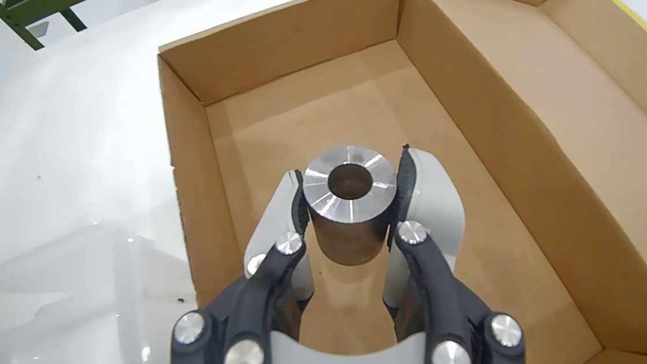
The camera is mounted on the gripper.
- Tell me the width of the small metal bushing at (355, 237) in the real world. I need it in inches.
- around 1.3 inches
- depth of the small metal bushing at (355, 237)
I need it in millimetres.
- around 112 millimetres
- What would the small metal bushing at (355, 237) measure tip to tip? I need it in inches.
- around 2.2 inches
